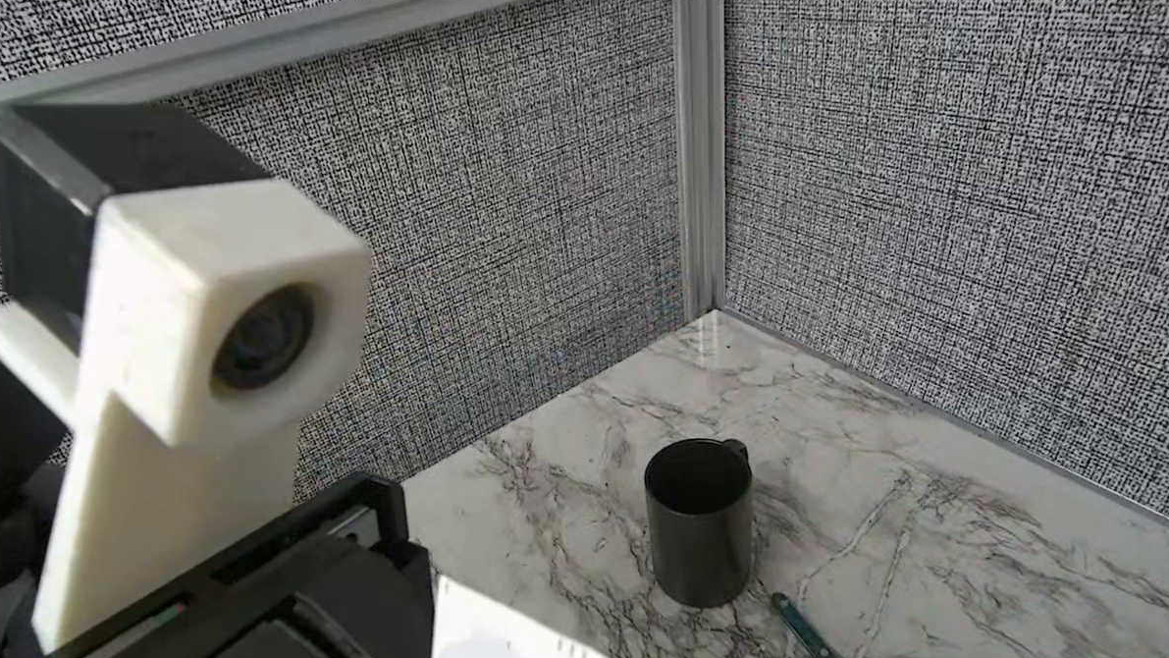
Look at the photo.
Query: how wide the black cup is? A rough figure will do.
Result: 3 inches
